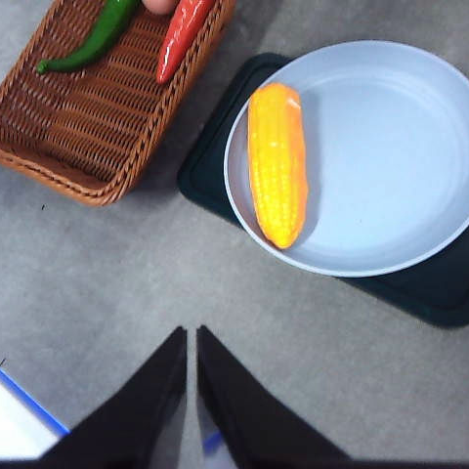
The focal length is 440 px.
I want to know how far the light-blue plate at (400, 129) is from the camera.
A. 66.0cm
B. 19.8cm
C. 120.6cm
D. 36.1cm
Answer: D. 36.1cm
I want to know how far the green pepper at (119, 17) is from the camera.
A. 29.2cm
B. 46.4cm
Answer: B. 46.4cm
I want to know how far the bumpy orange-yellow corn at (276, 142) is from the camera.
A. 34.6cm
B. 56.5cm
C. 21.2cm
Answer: A. 34.6cm
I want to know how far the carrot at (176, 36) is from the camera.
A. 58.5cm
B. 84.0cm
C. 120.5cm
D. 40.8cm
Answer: D. 40.8cm
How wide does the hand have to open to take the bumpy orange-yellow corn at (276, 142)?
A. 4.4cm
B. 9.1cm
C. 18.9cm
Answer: A. 4.4cm
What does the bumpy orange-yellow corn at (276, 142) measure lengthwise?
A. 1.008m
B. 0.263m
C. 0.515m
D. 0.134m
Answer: D. 0.134m
